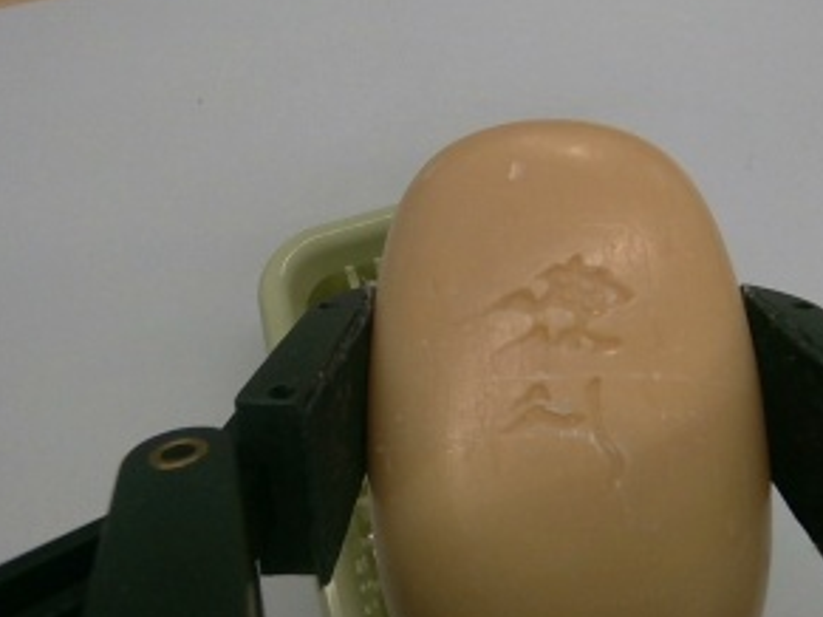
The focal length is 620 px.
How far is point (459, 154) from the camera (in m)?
0.09
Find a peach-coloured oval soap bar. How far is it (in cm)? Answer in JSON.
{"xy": [569, 454], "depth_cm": 7.2}
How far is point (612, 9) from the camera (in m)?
0.27
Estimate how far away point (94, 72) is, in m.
0.25
